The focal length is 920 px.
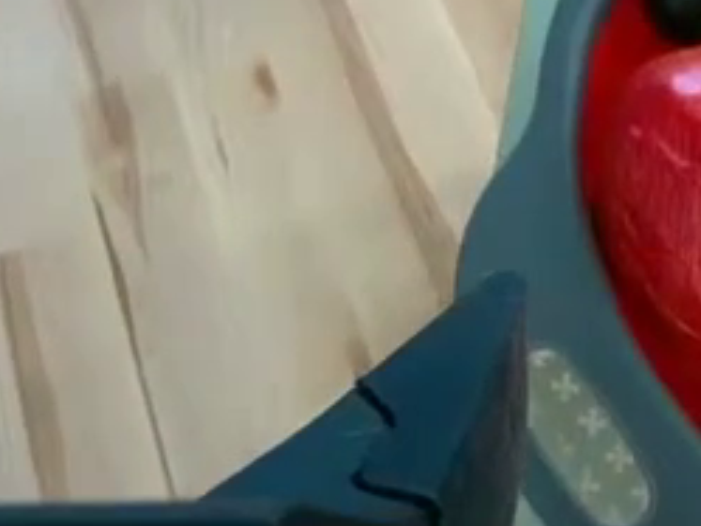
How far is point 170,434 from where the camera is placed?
0.388 meters

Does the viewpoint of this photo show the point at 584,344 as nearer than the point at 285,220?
Yes

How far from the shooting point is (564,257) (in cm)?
16.8

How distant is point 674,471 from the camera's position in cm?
15.3

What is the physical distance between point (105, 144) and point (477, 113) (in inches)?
6.45

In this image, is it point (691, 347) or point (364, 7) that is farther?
point (364, 7)

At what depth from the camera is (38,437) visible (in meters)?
0.393

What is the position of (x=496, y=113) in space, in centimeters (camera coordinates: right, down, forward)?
(6.7, -6.9, 42.0)

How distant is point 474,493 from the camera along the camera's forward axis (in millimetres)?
74

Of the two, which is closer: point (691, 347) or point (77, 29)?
point (691, 347)

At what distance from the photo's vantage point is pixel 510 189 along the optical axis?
17.5 cm

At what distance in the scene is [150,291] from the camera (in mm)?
408

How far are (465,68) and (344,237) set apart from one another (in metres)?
0.100

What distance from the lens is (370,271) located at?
0.401 meters

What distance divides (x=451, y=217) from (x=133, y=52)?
0.169 metres

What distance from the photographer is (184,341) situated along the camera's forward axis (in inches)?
15.73

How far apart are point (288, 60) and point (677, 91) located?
300 millimetres

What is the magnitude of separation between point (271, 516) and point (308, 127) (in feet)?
1.294

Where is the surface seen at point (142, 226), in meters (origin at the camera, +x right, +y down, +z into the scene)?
(-0.085, -0.017, 0.418)

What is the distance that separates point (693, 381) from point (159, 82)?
0.329 metres

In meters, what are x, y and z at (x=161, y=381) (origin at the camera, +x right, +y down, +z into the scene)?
(-0.071, 0.045, 0.395)

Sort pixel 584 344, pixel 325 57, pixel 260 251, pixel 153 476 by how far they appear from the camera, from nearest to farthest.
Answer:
pixel 584 344 < pixel 153 476 < pixel 260 251 < pixel 325 57

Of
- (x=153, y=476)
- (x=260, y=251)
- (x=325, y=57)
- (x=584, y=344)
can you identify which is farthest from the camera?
(x=325, y=57)
